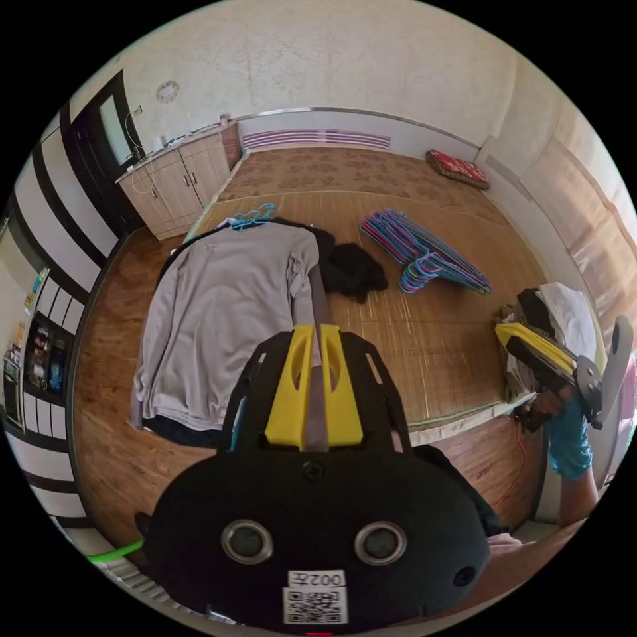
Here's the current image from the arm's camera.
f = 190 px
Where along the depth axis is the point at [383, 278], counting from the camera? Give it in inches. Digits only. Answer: 20.4
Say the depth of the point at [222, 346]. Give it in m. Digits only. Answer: 0.427
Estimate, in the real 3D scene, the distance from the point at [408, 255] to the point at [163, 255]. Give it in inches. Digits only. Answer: 83.3
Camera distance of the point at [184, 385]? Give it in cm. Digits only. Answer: 37.3
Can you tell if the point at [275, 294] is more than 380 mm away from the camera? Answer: Yes
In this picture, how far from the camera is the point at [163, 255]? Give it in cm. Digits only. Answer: 141.2
